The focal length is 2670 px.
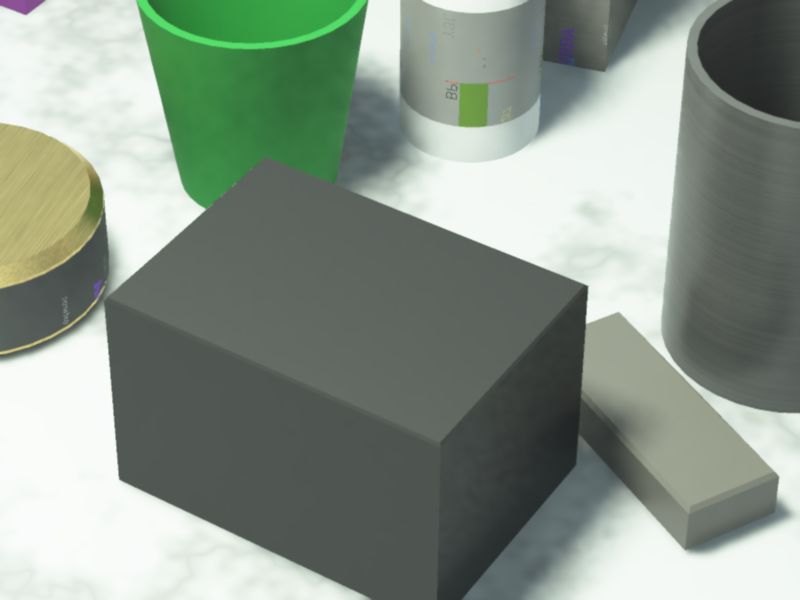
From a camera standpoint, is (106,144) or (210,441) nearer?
(210,441)

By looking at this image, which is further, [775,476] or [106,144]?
[106,144]

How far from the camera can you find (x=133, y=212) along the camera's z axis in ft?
2.912

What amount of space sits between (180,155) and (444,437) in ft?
0.705

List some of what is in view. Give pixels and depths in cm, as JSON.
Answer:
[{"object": "box", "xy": [347, 384], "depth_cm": 71.7}]

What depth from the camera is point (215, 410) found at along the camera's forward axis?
2.441ft

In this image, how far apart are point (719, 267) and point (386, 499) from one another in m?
0.135

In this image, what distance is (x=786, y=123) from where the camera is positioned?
74.9 cm

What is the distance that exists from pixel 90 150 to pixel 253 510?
0.200 metres

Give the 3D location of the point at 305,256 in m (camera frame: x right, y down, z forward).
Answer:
(-0.027, -0.012, 0.758)

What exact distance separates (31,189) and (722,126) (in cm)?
22.2

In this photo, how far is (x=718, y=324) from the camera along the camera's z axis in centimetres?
80.4

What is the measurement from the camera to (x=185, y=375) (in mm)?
743

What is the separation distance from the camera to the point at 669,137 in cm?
92.2

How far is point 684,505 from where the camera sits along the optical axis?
0.760 meters

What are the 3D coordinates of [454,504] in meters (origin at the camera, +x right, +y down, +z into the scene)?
(0.015, 0.055, 0.722)

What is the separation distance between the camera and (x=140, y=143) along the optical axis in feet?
3.008

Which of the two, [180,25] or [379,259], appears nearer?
[379,259]
